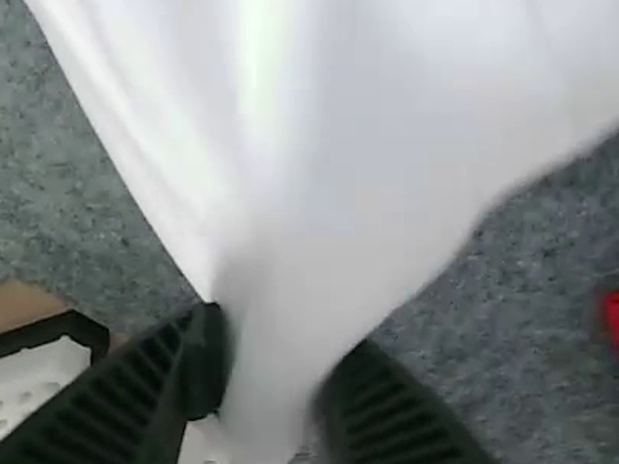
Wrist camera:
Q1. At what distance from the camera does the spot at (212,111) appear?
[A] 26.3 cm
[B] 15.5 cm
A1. [B] 15.5 cm

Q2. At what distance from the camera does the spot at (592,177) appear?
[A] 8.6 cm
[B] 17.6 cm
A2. [B] 17.6 cm

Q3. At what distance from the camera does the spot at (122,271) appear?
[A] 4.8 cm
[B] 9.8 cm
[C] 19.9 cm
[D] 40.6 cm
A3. [C] 19.9 cm

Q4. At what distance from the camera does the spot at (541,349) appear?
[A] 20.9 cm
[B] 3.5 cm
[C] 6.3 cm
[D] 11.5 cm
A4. [A] 20.9 cm

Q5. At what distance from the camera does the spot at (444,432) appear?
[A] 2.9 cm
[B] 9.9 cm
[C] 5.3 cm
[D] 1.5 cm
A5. [B] 9.9 cm

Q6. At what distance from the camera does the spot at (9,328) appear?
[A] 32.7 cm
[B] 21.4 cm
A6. [B] 21.4 cm

